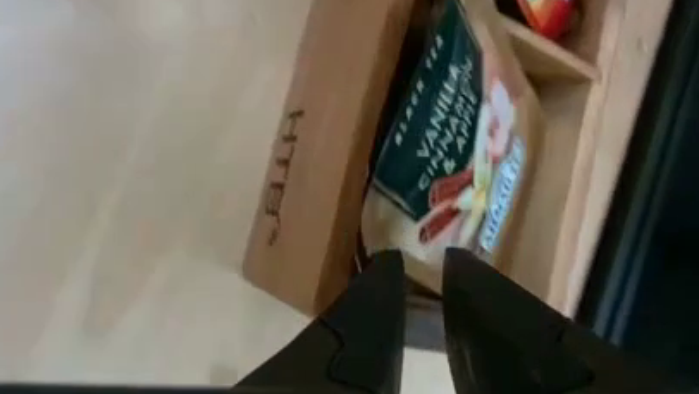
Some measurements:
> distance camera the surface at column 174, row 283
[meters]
0.153 meters.
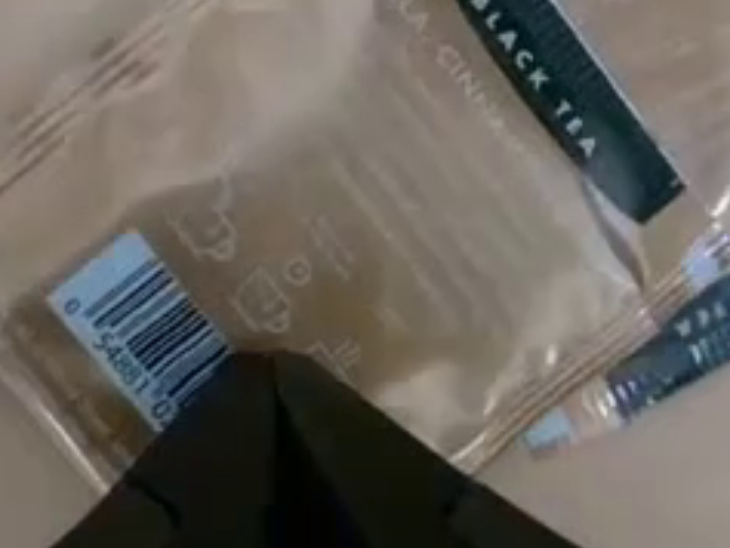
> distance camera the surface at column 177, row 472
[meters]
0.074 meters.
